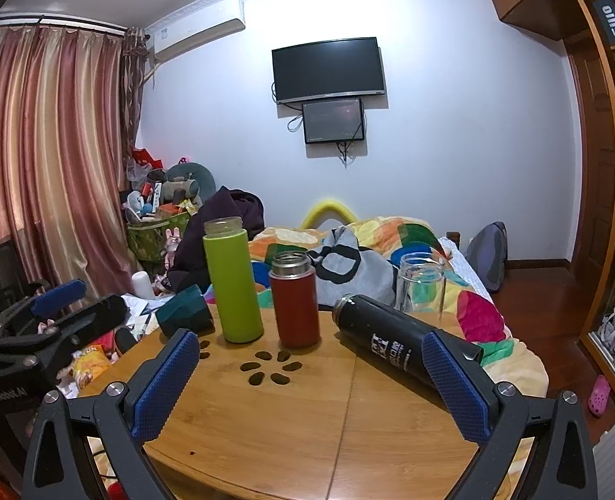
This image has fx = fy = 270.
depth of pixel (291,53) 147.1 cm
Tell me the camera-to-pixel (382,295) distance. 57.5 cm
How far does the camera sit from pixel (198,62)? 164.9 cm
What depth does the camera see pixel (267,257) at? 94.6 cm
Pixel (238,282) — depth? 35.3 cm
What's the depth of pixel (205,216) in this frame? 108.6 cm
